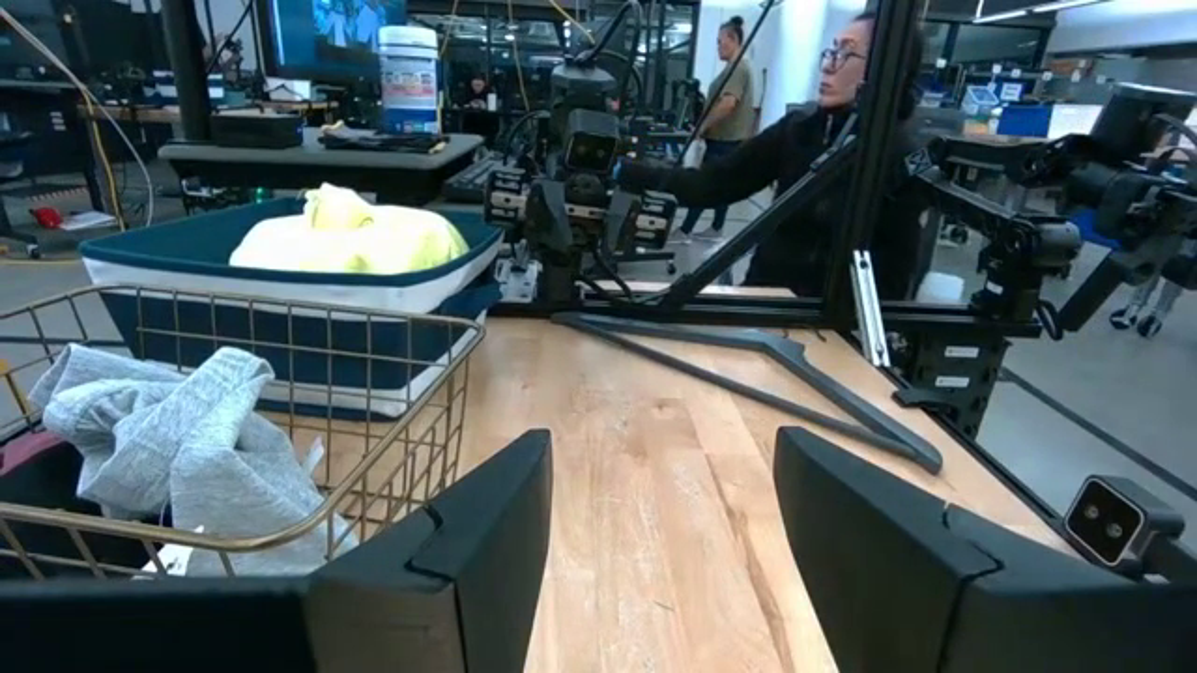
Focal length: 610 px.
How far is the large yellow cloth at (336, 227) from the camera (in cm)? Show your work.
Physical size: about 16.9 cm
Edge pixels: (256, 225), (458, 232)
Size in pixels = sqrt((458 - 256)^2 + (232 - 225)^2) = 202 px
Distance = focal length * physical size / size in pixels = 610 * 16.9 / 202 = 51.0 cm
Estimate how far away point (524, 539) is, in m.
0.083
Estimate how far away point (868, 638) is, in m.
0.075
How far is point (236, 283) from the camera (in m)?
0.431
